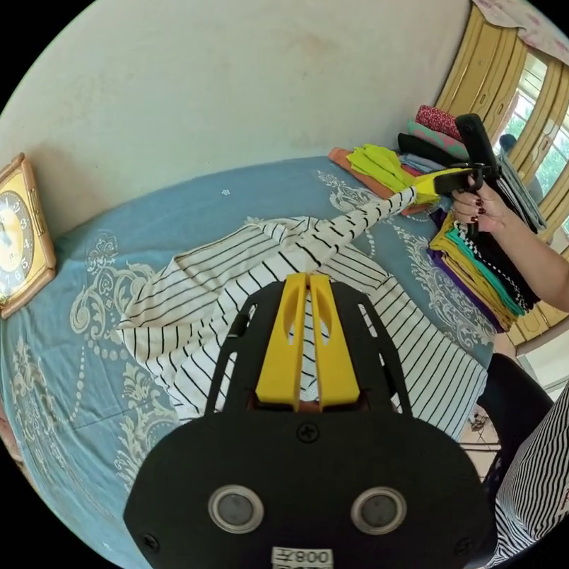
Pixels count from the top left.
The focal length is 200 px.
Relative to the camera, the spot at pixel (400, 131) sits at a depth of 946 millimetres.
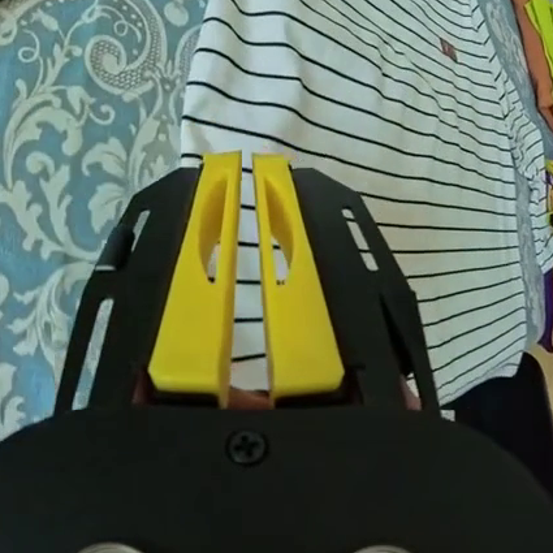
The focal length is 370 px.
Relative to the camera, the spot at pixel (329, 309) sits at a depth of 81 millimetres.
